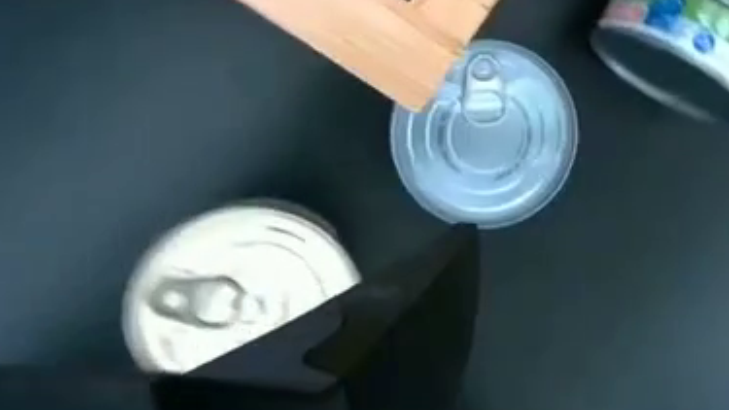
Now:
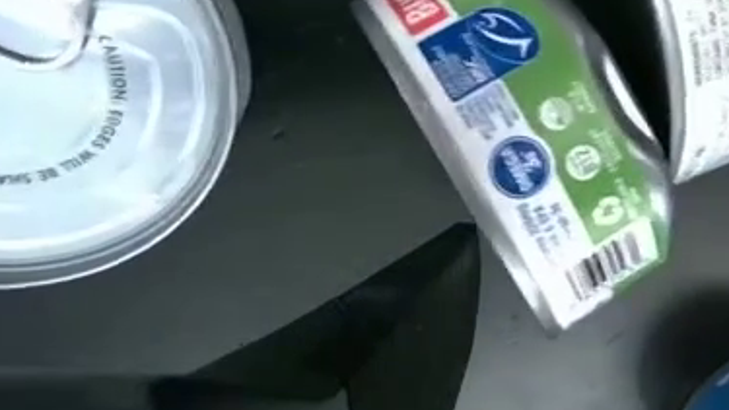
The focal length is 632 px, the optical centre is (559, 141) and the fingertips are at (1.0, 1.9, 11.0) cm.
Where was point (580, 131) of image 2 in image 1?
[716, 19]
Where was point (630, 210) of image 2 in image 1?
out of view
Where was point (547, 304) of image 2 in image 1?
out of view
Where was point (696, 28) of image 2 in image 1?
out of view
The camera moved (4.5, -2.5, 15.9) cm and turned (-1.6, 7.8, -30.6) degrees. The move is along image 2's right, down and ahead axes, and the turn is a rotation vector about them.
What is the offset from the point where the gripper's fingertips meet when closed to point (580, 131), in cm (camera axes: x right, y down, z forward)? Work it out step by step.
In image 1: (716, 19)
Lens distortion: small
Without the rotation = (716, 19) rotated by (1.6, -7.8, 30.6) degrees = (675, 78)
Disparity in x = 675 - 580 = 95 px
Pixels from centre = 675 - 559 = 116 px
Depth = (focal length * move right - pixels from centre * move ahead) / disparity = (632 * 4.5 - 116 * 15.9) / 95 = (2844 - 1844.4) / 95 = 999.6 / 95 = 10.5 cm
Right of the camera = (x - centre x) * depth / focal length = (580 - 559) * 10.5 / 632 = 0.3 cm
Down from the camera = (y - centre y) * depth / focal length = (131 - 141) * 10.5 / 632 = -0.2 cm
From the fingertips = (right, down, depth) - fingertips = (0.3, -0.2, 10.5) - (1.0, 1.9, 11.0) = (-0.7, -2.1, -0.5) cm
Between the fingers? no
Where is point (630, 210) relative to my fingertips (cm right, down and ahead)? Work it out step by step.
In image 1: out of view, so can't triangulate
Estimated depth ~ 11.0 cm
Right of the camera = (x - centre x) * depth / focal length = (630 - 559) * 11.0 / 632 = 1.2 cm
Down from the camera = (y - centre y) * depth / focal length = (210 - 141) * 11.0 / 632 = 1.2 cm
From the fingertips = (right, down, depth) - fingertips = (1.2, 1.2, 11.0) - (1.0, 1.9, 11.0) = (0.2, -0.7, 0.0) cm
Between the fingers? yes
